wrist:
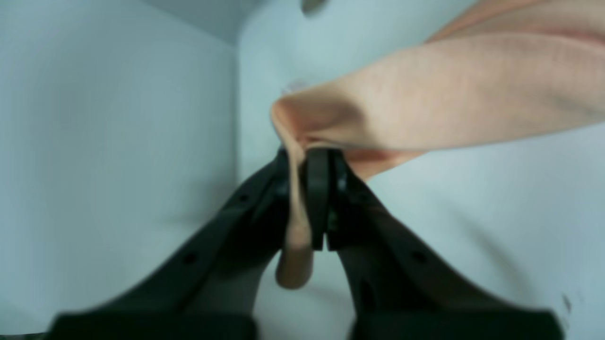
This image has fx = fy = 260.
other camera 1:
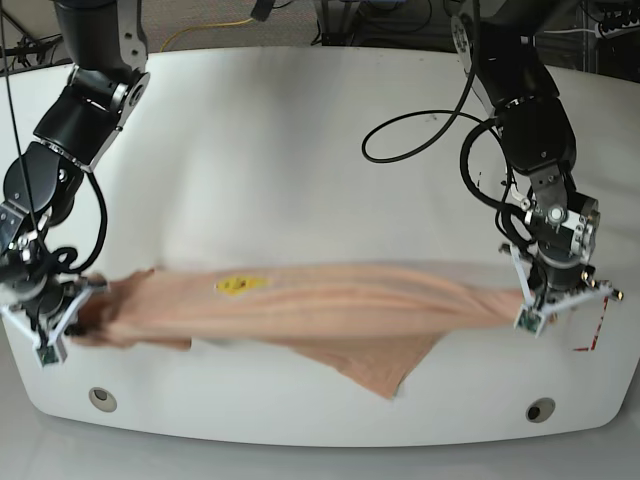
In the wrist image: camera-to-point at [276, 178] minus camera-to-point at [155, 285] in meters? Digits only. 0.043
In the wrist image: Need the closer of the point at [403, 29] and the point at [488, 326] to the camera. point at [488, 326]
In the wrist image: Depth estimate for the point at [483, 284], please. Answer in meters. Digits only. 0.232
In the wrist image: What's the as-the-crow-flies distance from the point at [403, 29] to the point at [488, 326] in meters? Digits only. 0.371
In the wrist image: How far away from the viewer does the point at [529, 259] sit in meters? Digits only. 0.211
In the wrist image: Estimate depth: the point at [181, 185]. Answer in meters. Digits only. 0.508
